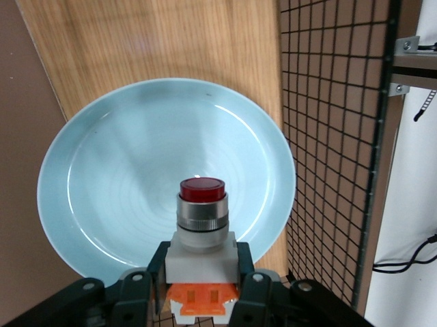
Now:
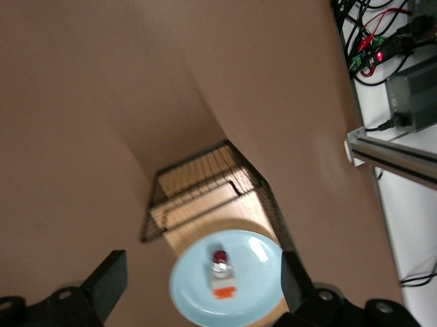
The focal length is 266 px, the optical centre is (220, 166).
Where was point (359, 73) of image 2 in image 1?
out of view
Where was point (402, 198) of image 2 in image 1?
[415, 162]
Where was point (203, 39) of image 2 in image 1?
out of view
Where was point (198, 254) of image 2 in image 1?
[118, 127]
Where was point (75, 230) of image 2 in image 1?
out of view
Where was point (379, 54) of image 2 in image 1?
out of view
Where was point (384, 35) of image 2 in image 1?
out of view
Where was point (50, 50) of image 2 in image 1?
out of view
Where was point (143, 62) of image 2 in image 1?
out of view
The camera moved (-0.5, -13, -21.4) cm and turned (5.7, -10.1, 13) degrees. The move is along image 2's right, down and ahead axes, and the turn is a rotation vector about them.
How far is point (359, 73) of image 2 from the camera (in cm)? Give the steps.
In image 1: out of view, so can't triangulate
Depth by eye ≈ 53.2 cm
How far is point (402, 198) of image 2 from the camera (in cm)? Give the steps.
In image 1: (415, 162)
Lens distortion: small
With the camera's turn undone = (415, 162) rotated by (-5.7, 10.1, -13) degrees = (493, 133)
Shift in x = 493 − 402 = 91 px
Pixels from centre = 493 − 220 = 273 px
Depth = (focal length × move right − pixels from centre × move ahead) ÷ shift = (266 × (-0.5) − 273 × (-21.4)) ÷ 91 = (-133 − (-5842.2)) ÷ 91 = 5709.2 ÷ 91 = 62.7 cm
